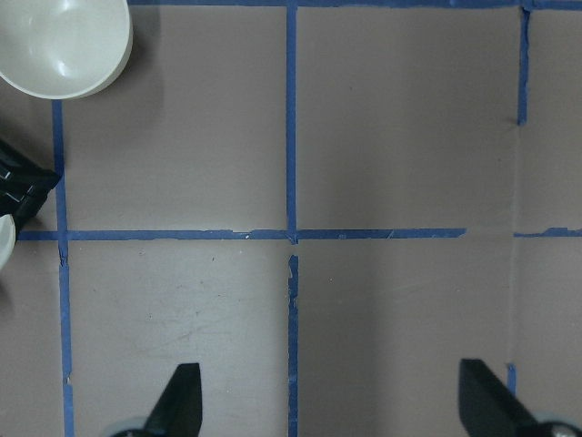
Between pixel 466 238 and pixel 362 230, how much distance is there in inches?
4.42

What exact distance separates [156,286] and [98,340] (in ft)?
0.282

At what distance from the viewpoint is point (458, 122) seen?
17.43 inches

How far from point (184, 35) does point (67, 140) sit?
0.529ft

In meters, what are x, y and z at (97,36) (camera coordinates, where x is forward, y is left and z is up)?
(0.423, 0.197, 0.184)

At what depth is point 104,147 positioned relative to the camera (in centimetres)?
43.5

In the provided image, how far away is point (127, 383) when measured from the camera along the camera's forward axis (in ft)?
1.483

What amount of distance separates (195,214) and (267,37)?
19.6 cm

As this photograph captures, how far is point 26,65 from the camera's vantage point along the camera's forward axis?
1.332 feet

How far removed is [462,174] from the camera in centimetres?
44.6

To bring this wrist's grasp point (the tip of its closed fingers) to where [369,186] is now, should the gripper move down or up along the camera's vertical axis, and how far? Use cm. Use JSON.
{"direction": "up", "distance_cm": 9.3}

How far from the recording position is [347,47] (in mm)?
435

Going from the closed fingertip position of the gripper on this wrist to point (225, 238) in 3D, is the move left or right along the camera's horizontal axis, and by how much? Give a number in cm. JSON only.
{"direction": "left", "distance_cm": 8.5}

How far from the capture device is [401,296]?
453mm

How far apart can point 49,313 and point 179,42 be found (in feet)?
1.031

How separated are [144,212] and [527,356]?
442mm

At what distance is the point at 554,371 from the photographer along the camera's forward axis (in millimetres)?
463

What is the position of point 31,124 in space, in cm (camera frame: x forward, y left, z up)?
(43.2, 26.9, 9.8)

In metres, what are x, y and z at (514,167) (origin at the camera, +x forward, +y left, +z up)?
(0.447, -0.234, 0.055)

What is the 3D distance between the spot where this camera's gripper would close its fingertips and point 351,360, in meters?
0.315

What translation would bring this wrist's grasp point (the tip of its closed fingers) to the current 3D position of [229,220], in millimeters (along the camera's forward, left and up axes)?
(284, 80, 57)

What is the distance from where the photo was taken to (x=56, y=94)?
39.7cm
